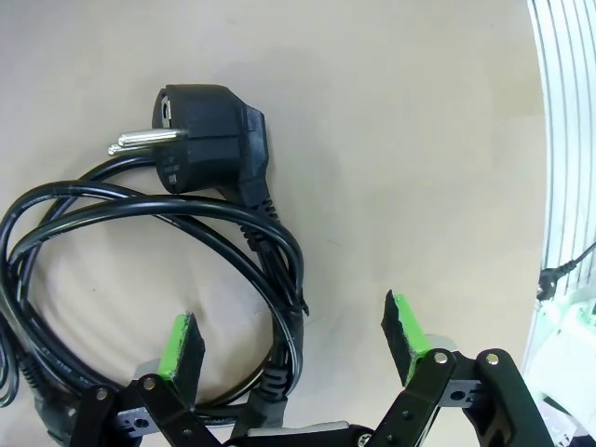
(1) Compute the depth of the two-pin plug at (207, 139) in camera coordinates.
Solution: Approximately 102 millimetres.
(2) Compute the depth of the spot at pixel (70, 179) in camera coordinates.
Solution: Approximately 128 millimetres.
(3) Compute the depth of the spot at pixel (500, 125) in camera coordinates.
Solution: Approximately 146 millimetres.
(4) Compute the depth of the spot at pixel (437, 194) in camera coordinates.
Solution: Approximately 153 millimetres.
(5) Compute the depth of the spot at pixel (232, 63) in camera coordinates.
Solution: Approximately 124 millimetres.
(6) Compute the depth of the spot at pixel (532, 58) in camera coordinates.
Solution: Approximately 136 millimetres.
